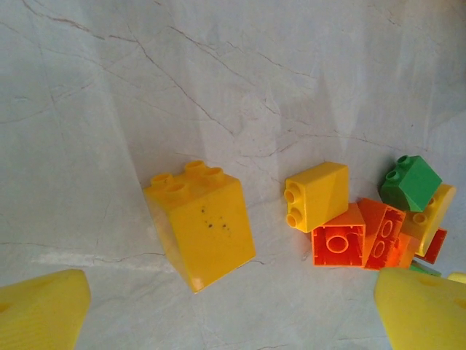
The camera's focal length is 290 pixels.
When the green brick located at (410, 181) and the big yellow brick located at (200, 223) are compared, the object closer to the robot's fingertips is the big yellow brick.
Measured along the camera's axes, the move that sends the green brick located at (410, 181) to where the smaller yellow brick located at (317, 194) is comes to 8cm to the left, 1cm down and 4cm back.
